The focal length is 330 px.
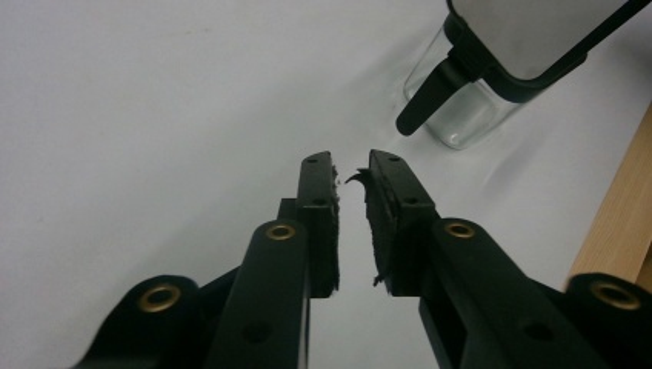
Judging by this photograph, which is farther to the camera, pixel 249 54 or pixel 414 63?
pixel 414 63

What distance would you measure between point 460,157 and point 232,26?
20.7cm

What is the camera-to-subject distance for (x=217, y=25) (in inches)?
10.22

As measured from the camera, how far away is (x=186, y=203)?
0.661ft

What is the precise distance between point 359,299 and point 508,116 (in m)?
0.210

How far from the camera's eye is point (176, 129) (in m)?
0.219

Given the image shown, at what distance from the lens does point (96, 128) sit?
0.207m

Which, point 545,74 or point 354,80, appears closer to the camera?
point 545,74

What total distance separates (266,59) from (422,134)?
5.31 inches

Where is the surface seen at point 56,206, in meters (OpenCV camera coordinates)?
(-0.150, 0.013, 0.184)

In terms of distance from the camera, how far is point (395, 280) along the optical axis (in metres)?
0.085

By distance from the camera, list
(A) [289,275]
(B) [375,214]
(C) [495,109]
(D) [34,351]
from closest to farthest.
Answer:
1. (A) [289,275]
2. (B) [375,214]
3. (D) [34,351]
4. (C) [495,109]

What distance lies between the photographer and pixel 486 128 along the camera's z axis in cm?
27.9

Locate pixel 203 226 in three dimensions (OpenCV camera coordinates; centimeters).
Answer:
(-7.2, 2.6, 19.8)

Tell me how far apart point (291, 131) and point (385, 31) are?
140mm

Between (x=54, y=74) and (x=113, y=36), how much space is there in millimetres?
47

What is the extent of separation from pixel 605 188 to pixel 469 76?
19.9cm

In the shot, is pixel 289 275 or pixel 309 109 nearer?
pixel 289 275

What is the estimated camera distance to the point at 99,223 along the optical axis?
18.6 cm

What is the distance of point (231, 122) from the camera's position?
0.753 feet

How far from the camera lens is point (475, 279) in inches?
2.40

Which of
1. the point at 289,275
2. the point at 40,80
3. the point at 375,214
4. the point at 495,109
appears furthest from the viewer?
the point at 495,109

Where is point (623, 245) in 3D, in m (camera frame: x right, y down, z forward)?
(0.239, 0.049, 0.264)
